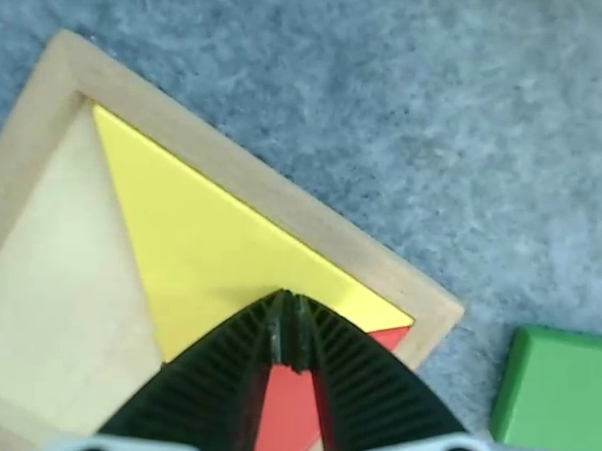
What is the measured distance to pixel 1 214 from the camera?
12.6cm

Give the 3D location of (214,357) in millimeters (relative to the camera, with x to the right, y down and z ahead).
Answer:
(-18, 27, 98)

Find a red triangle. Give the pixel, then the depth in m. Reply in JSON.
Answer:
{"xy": [280, 412], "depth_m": 0.136}

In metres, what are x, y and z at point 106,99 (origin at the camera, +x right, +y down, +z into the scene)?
(-0.047, -0.031, 0.115)

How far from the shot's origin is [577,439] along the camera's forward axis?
0.441 ft

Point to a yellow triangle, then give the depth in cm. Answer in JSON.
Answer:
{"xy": [203, 247], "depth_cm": 12.3}

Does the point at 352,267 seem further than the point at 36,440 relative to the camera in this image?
No

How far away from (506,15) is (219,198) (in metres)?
0.085

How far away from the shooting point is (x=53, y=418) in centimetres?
14.9

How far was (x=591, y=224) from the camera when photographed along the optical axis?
0.127m

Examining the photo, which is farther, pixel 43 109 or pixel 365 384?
pixel 43 109

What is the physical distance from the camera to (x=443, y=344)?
0.139m

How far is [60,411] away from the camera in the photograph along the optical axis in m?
0.148

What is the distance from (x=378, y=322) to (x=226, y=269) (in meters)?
0.044

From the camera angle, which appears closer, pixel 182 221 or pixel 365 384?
pixel 365 384

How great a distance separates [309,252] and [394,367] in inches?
1.53

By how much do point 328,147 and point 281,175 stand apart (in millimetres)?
15

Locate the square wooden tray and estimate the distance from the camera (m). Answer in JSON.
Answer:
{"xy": [42, 94], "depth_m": 0.115}

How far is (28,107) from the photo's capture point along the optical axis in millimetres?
116

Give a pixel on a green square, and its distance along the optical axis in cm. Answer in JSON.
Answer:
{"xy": [564, 388], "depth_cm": 13.0}

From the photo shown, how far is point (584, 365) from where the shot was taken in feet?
0.420
